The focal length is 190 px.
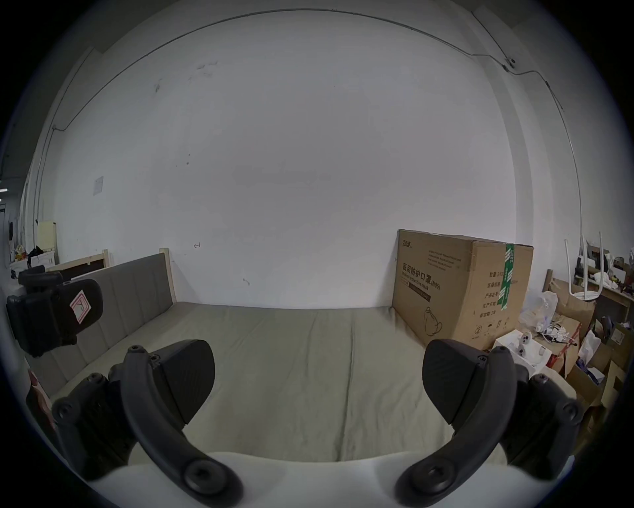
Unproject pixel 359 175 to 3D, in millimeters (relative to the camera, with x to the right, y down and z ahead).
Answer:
(243, -455, 1005)

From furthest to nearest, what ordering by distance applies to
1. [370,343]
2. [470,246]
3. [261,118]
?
1. [261,118]
2. [370,343]
3. [470,246]

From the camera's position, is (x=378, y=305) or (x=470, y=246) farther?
(x=378, y=305)

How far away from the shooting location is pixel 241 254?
1.06 metres

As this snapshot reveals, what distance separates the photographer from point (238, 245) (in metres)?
1.05

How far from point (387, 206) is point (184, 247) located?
4.280 feet

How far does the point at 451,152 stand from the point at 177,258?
2.03 metres

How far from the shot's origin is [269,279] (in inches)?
42.85

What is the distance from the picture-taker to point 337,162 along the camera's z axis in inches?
38.89

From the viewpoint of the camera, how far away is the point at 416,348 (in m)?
0.68

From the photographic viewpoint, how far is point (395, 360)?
0.62m

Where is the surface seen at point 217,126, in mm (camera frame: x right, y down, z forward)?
(-638, -817, 911)

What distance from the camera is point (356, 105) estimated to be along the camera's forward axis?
917mm

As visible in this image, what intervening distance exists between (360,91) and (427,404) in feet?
5.25

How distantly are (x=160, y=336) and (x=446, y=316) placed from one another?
1284 mm

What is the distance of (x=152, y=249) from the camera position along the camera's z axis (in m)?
1.01

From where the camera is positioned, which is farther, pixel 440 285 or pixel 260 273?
pixel 260 273

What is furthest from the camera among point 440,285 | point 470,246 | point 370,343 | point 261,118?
point 261,118

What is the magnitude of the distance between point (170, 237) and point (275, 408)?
119.5 cm

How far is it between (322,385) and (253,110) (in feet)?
4.73

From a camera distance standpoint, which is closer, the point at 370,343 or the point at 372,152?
the point at 370,343

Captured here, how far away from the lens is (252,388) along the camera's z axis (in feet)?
1.59

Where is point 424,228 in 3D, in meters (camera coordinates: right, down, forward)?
(0.692, -0.167, 1.070)
